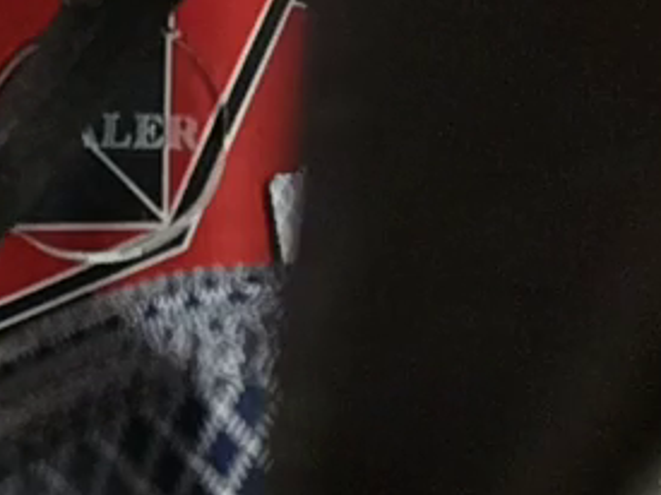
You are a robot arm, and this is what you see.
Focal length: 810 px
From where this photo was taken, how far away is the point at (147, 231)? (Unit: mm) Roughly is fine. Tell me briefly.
179 mm, roughly.

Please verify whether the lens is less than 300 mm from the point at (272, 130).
yes

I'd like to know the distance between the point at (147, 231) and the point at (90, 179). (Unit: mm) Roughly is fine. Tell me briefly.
Best guess: 18 mm.

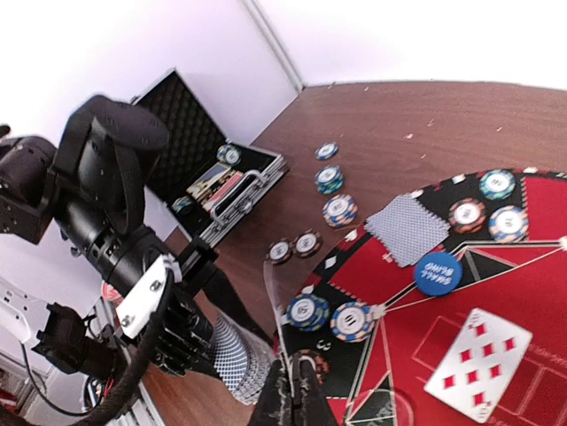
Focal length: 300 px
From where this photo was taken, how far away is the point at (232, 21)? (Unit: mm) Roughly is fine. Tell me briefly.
619 mm, roughly.

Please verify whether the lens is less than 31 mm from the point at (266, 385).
no

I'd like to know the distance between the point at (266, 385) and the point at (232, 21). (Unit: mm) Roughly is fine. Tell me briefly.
Best guess: 753 mm.

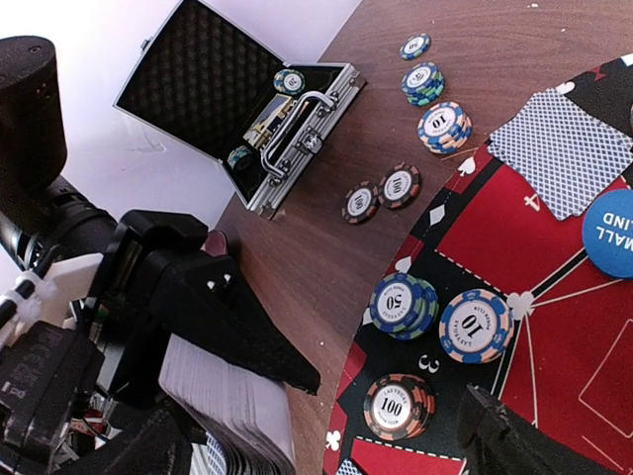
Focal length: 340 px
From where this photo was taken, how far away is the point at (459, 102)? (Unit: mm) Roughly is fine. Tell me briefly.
248 mm, roughly.

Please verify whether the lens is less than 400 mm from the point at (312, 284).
yes

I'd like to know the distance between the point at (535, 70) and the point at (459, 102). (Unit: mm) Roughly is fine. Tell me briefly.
Best guess: 71 mm.

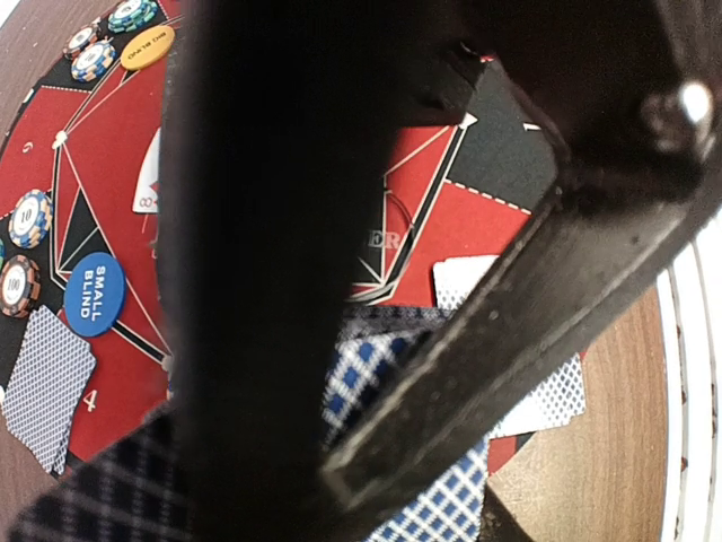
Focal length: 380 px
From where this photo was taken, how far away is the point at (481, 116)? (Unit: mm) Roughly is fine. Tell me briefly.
203 mm, roughly.

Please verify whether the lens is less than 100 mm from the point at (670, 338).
no

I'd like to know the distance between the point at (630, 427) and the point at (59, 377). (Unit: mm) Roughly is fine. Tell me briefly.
Best guess: 322 mm.

